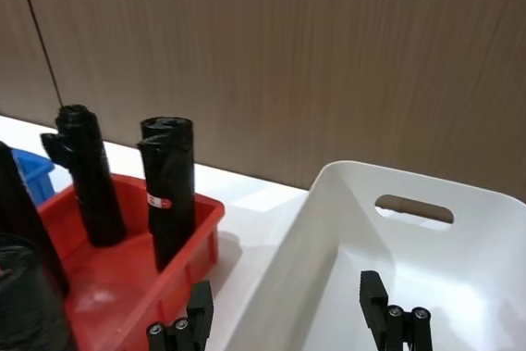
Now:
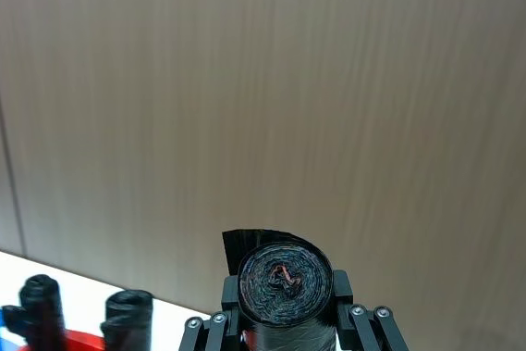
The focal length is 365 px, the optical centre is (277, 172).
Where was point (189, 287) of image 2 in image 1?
[232, 149]
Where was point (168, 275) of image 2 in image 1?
[210, 137]
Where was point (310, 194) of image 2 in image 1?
[364, 20]
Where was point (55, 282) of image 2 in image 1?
[94, 114]
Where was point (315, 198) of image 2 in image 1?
[371, 25]
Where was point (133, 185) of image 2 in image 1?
[166, 35]
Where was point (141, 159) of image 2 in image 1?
[172, 1]
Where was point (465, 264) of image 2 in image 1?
out of view
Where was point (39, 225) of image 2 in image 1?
[78, 94]
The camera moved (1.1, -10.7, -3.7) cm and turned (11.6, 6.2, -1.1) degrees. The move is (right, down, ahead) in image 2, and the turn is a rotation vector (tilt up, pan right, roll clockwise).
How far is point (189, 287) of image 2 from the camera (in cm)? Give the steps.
Match in image 1: (232, 149)
Lens distortion: small
With the camera's turn undone = (232, 149) rotated by (-11.6, -6.2, 1.1) degrees = (190, 222)
Shift in y = 222 - 287 = -65 px
Pixels from centre = 222 - 172 = 50 px
Depth = (focal length * move down - pixels from centre * move ahead) / shift = (365 * (-10.7) - 50 * (-3.7)) / (-65) = (-3905.5 - (-185)) / (-65) = -3720.5 / (-65) = 57.2 cm
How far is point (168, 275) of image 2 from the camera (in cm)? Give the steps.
Match in image 1: (210, 137)
Lens distortion: small
With the camera's turn undone = (210, 137) rotated by (-11.6, -6.2, 1.1) degrees = (168, 210)
Shift in y = 210 - 275 = -65 px
Pixels from centre = 210 - 172 = 38 px
Depth = (focal length * move down - pixels from centre * move ahead) / shift = (365 * (-10.7) - 38 * (-3.7)) / (-65) = (-3905.5 - (-140.6)) / (-65) = -3764.9 / (-65) = 57.9 cm
